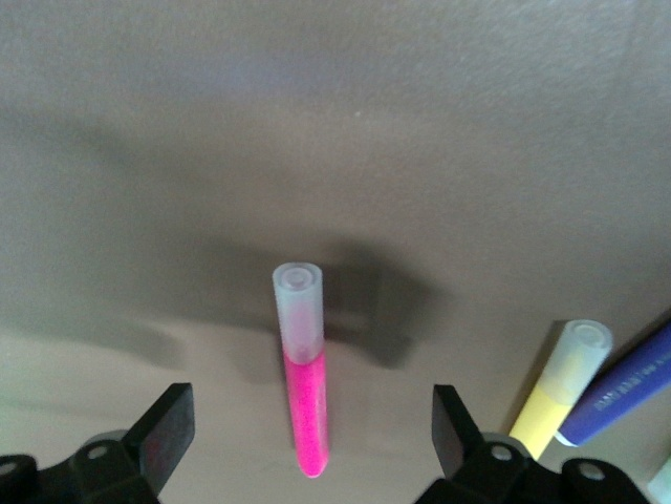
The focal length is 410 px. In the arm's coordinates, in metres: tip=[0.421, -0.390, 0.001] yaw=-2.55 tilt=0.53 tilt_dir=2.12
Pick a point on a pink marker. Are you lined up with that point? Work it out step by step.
Pink marker: pixel (302, 368)
Where the gripper would land: (312, 409)
Error right in the picture ≈ -0.001 m
Error up in the picture ≈ 0.029 m
Picture right, in the arm's axes = (cos(yaw), sin(yaw)) = (cos(-2.55), sin(-2.55)) = (-0.830, -0.558)
Picture up, in the arm's axes = (-sin(yaw), cos(yaw)) = (0.558, -0.830)
Move = error right × picture right + error up × picture up = -0.001 × (-0.830, -0.558) + 0.029 × (0.558, -0.830) = (0.017, -0.024) m
Goal = tip + move = (0.421, -0.390) + (0.017, -0.024) = (0.438, -0.414) m
Distance to move = √(0.017² + (-0.024)²) = 0.029 m
Lined up (within 0.02 m)? 0.029 ≥ 0.02, so no
